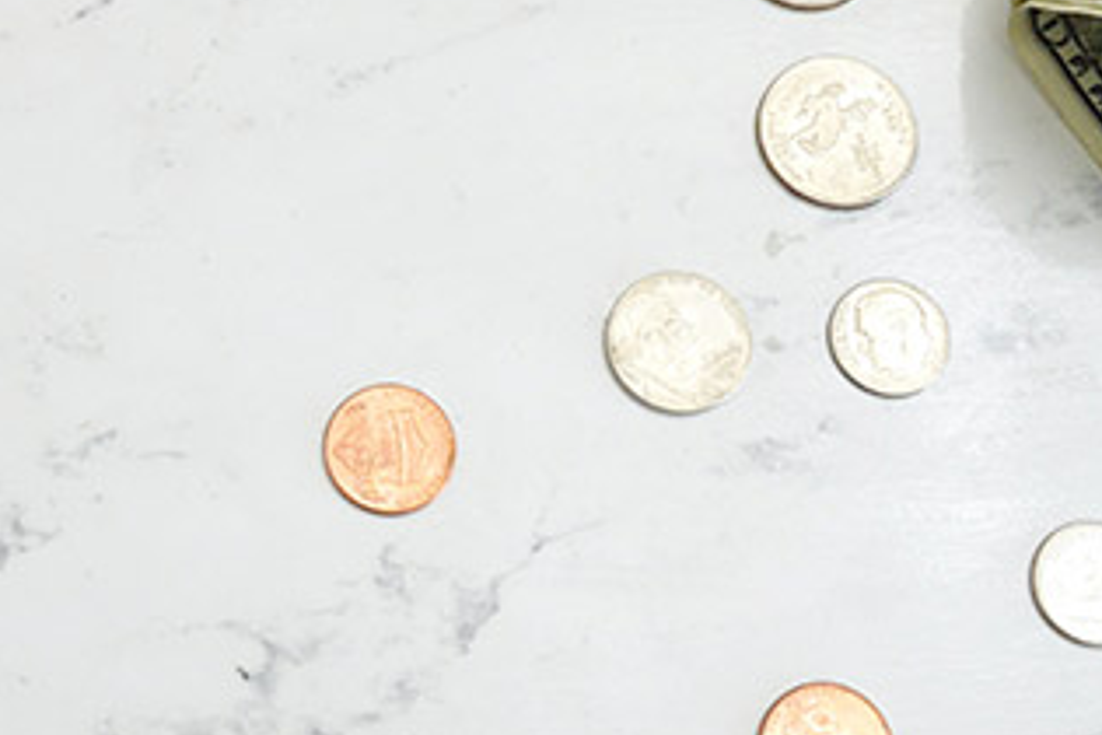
Compute the depth of the coin on counter at pixel column 837, row 131 in camera coordinates. Reply in plain English.
Maybe 38.2 cm.

Depth estimate for the surface at column 991, row 1, please. Reply in plain English.
The depth is 38.9 cm.

Tell me how far it is between the coin on counter at pixel column 837, row 131 and the surface at column 991, row 1. Reply in plain English.
Roughly 3.3 cm.

Report the depth value at the surface at column 634, row 281. Reply in plain English.
It's roughly 37.9 cm from the lens.

What distance is the surface at column 351, row 460 from the camera at? Reply in plain English.
I'd estimate 37.1 cm.

Is the surface at column 446, row 183 more distant from the camera than 80 cm? Return a boolean.
false

Q: distance between the surface at column 446, row 183 and the surface at column 634, row 281? Reply in plain English.
My estimate is 3.2 cm.

